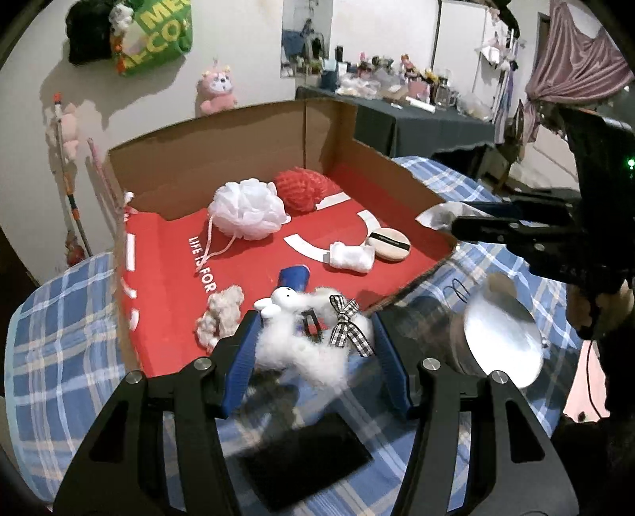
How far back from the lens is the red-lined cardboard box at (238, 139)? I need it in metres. 0.301 metres
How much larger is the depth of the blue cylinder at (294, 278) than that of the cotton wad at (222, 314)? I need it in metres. 0.052 metres
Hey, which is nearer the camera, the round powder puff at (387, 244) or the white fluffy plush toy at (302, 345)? The white fluffy plush toy
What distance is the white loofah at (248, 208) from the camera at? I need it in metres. 0.250 metres
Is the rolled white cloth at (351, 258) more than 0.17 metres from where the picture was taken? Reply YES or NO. YES
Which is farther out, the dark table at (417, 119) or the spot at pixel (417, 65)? The spot at pixel (417, 65)
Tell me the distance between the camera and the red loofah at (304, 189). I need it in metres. 0.313 metres
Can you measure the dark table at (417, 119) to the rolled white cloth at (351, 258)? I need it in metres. 0.800 metres
